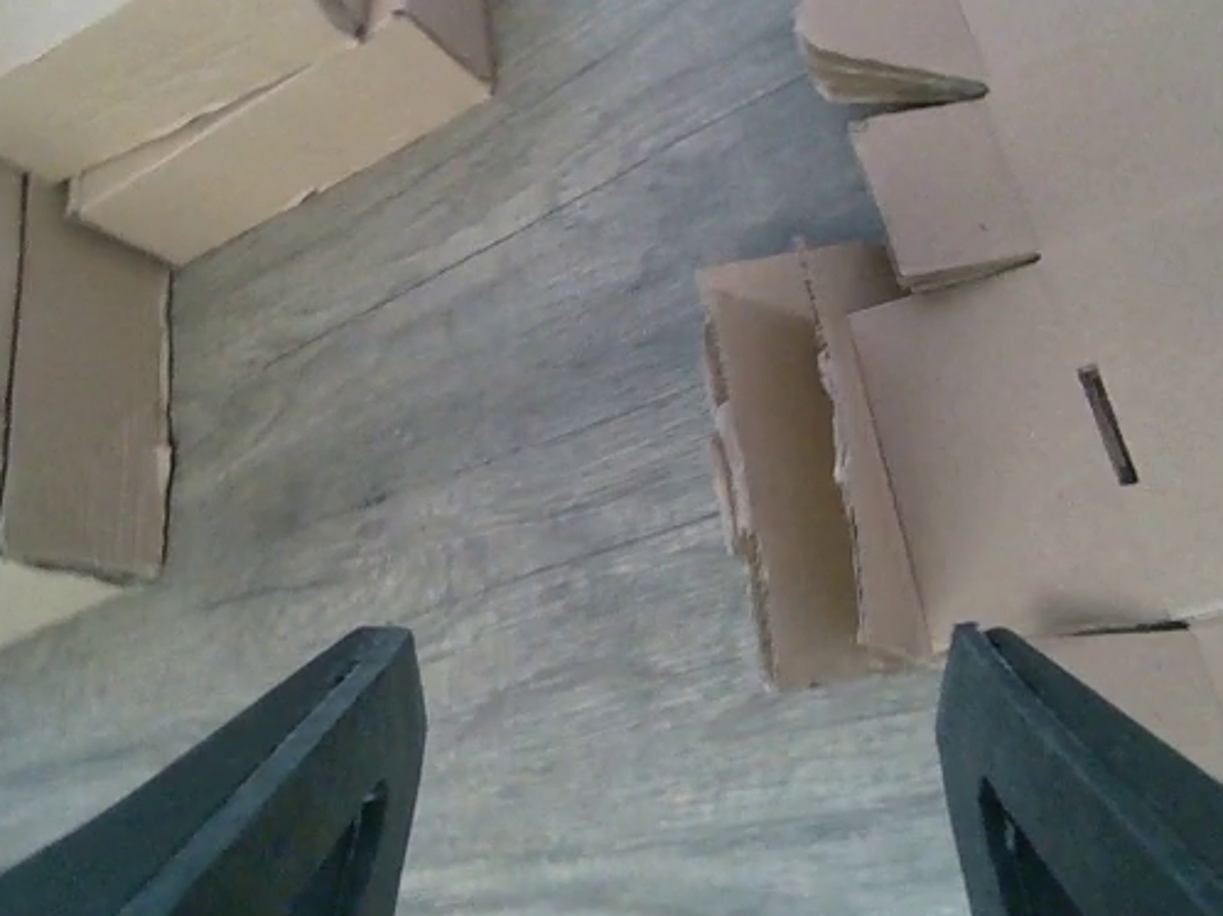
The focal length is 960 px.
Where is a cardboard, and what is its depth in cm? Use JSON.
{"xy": [956, 217], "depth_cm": 24.4}
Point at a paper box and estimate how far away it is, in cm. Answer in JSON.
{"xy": [28, 325], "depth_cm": 37.0}
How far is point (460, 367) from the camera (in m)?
0.337
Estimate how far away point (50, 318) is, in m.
0.379
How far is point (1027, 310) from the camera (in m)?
0.237
